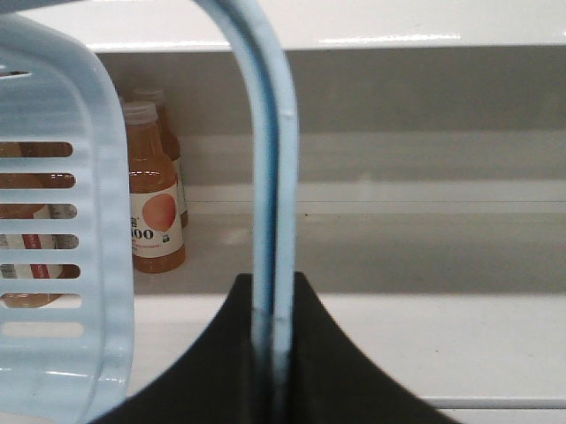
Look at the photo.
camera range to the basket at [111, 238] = 24 centimeters
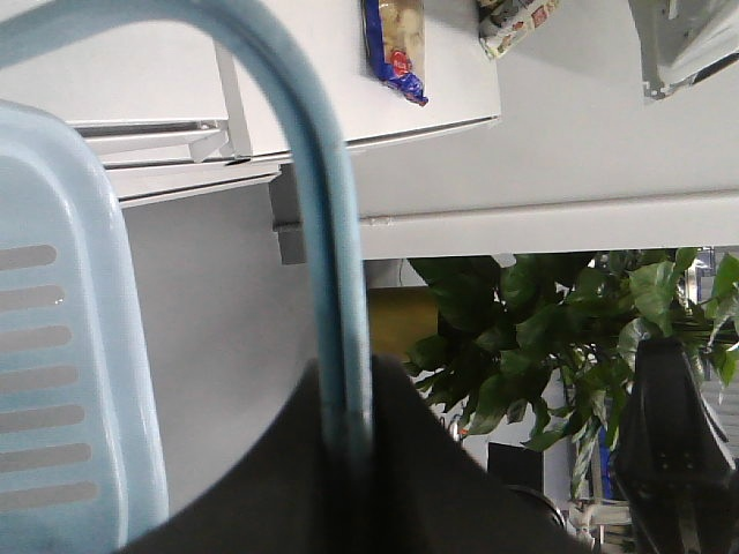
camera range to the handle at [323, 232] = 9 centimeters
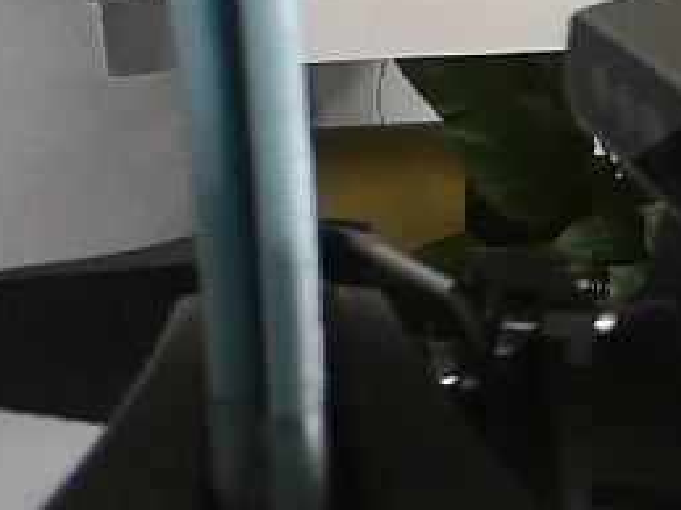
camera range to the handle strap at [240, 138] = 9 centimeters
